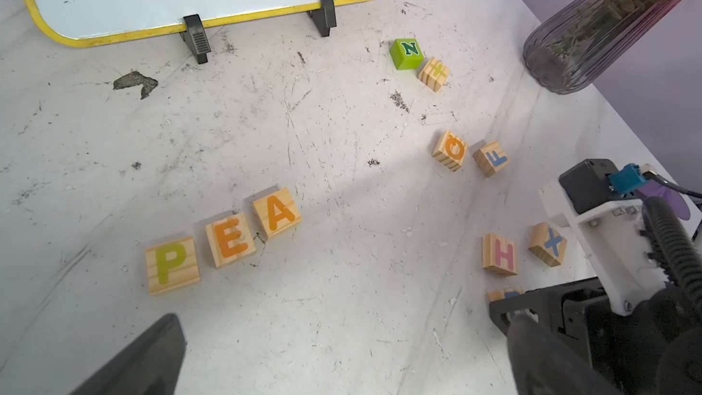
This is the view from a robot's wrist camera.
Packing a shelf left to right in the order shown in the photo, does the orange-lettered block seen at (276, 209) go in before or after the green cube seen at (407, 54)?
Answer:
before
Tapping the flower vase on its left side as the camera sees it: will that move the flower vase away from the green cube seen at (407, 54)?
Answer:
yes
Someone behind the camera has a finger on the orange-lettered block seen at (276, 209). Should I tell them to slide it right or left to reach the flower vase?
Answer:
right
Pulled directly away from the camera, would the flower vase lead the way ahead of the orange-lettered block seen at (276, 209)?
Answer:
yes
